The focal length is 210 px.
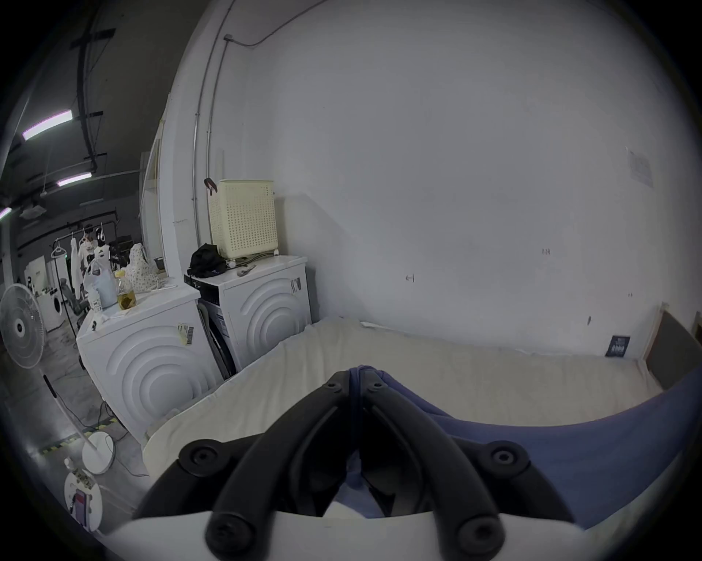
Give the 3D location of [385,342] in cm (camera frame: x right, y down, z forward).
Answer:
(15.3, 28.0, 91.1)

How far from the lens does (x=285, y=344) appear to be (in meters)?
0.910

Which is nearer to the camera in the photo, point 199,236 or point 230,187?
point 230,187

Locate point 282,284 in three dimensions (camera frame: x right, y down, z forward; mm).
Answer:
(-368, 19, 1065)

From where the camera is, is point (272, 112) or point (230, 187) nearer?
point (230, 187)

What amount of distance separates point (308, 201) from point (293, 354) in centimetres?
91.8

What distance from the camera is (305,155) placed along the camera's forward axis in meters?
1.160

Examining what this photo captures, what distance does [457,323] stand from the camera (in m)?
0.936

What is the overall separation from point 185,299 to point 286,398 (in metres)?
0.532

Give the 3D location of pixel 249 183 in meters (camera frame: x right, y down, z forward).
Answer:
(-0.589, -0.567, 1.032)

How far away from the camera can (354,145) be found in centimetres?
97.6

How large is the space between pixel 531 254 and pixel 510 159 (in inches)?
16.53

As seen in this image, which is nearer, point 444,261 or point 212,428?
point 212,428

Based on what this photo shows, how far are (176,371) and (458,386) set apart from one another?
3.514 ft

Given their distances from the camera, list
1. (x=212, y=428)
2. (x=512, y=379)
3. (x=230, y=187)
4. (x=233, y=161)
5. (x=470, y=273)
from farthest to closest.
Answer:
(x=233, y=161), (x=230, y=187), (x=470, y=273), (x=512, y=379), (x=212, y=428)

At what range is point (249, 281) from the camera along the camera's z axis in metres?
0.888

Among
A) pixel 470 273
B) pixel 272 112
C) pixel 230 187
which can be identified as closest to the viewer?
pixel 470 273

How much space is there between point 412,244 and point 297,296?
0.694 meters

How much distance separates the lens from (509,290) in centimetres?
76.3

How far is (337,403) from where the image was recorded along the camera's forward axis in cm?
8.0

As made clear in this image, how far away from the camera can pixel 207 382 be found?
708mm

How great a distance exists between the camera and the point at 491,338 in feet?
2.783

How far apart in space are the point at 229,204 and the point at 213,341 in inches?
28.27
